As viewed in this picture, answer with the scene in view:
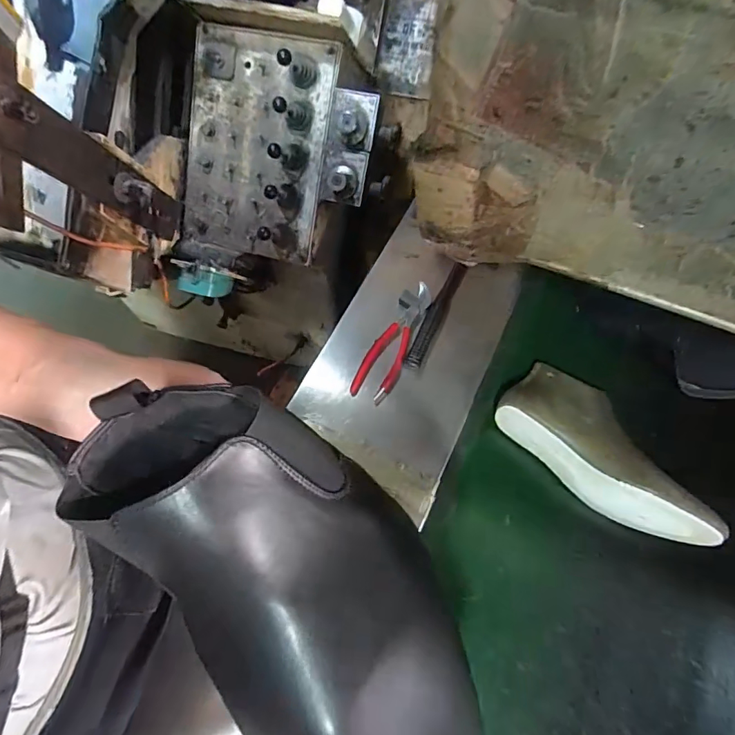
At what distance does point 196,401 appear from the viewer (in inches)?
9.53

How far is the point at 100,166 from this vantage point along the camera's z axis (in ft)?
1.97

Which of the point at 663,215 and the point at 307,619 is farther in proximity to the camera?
the point at 307,619

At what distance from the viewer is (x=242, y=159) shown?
0.78 meters

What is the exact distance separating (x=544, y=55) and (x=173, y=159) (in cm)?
76.6

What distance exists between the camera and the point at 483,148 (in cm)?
22.0

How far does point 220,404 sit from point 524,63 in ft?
0.68

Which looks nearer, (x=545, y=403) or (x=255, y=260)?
(x=545, y=403)

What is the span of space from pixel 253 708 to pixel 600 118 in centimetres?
32.9

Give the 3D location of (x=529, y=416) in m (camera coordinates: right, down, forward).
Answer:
(0.202, 0.062, 0.574)

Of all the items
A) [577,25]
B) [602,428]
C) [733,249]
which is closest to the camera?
[577,25]

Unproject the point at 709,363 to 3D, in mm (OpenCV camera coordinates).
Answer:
(474, -6, 638)

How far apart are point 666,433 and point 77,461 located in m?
0.73

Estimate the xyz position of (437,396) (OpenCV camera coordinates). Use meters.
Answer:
(0.103, 0.043, 0.677)

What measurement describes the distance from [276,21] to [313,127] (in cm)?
15.0

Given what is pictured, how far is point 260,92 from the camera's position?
74.2 centimetres

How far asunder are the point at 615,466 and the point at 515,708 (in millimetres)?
280

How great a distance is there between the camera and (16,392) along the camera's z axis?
0.932ft

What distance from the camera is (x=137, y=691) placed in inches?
17.73

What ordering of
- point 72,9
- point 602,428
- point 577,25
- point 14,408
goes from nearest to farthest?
point 577,25, point 14,408, point 602,428, point 72,9

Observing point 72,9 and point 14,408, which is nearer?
point 14,408

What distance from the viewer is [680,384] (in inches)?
25.85

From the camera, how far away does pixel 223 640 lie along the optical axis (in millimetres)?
250
